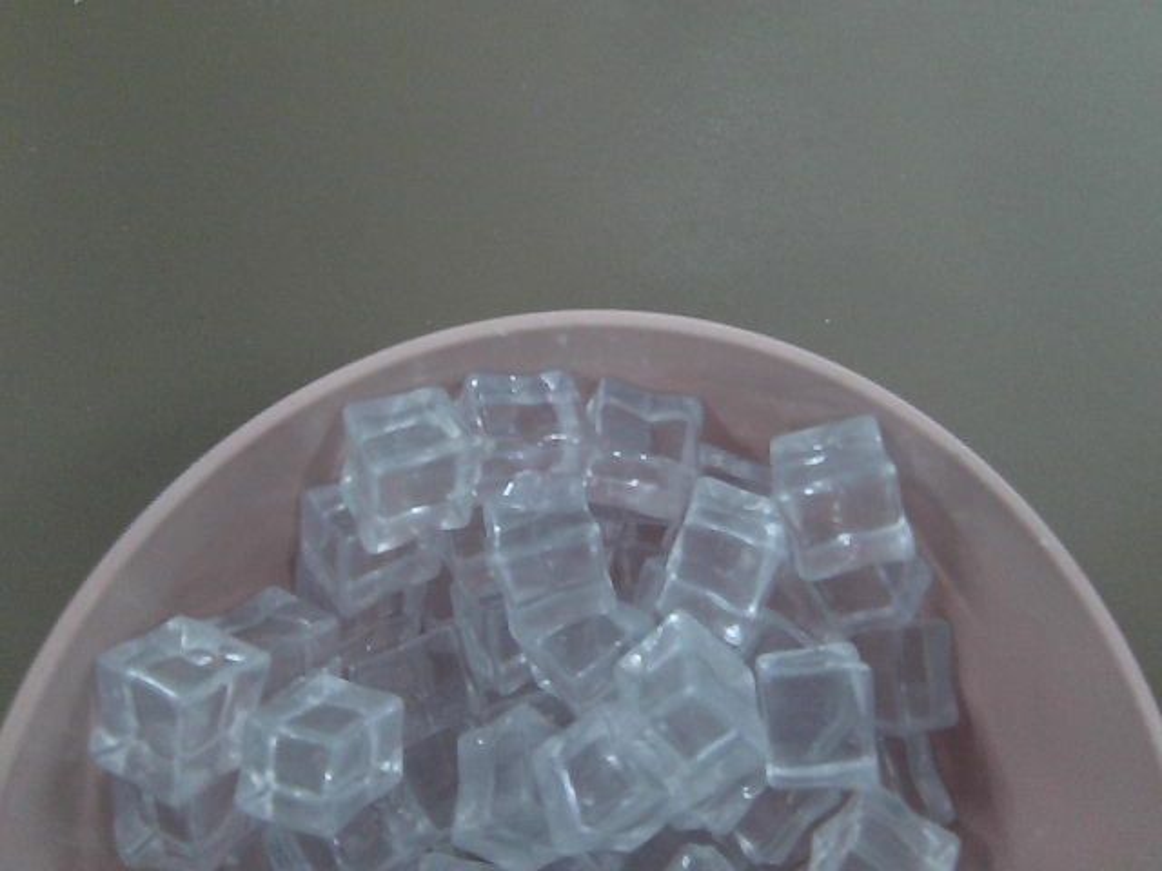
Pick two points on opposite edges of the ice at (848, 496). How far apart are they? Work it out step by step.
Actual span ≈ 2.4 cm
Endpoints: (783, 512), (898, 484)
Span in pixels = √((898 − 783)² + (512 − 484)²) = 118 px
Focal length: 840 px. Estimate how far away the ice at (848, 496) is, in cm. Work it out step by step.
Distance = focal length × actual span ÷ span in pixels = 840 × 2.4 ÷ 118 = 17.1 cm
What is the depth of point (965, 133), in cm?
30.8
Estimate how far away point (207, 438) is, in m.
0.25
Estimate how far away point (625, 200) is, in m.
0.28
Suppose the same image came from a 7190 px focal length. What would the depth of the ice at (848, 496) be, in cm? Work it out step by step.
Distance = focal length × actual span ÷ span in pixels = 7190 × 2.4 ÷ 118 = 146.2 cm
